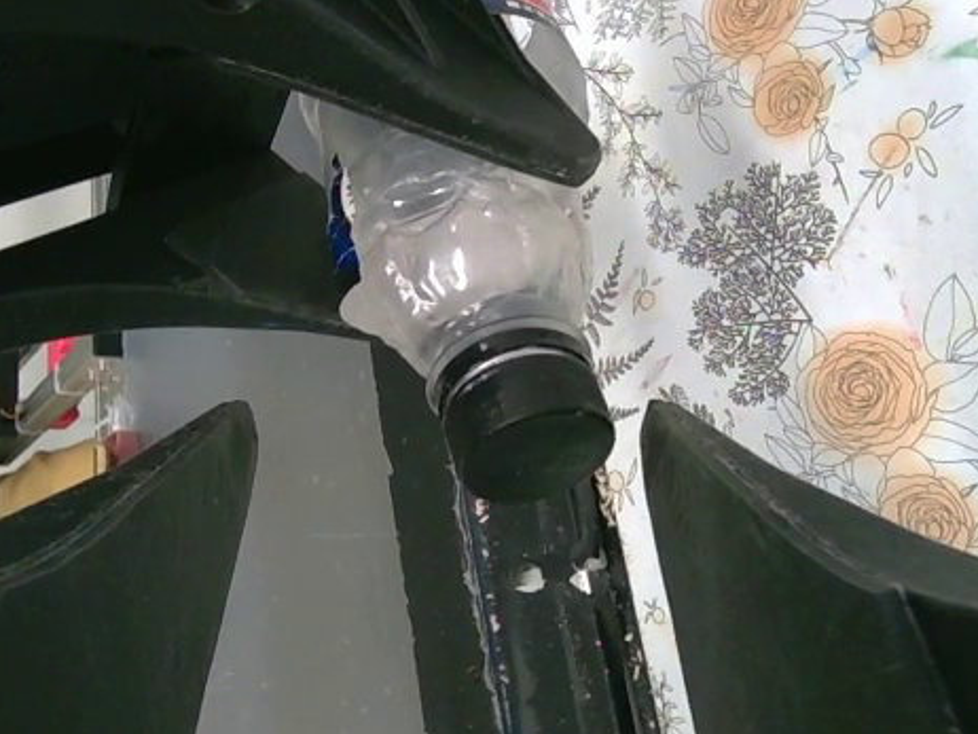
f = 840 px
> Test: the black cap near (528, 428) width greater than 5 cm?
no
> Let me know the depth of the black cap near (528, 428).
about 0.141 m
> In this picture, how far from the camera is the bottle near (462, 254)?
about 0.157 m
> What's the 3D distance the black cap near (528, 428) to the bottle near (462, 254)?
about 0.036 m
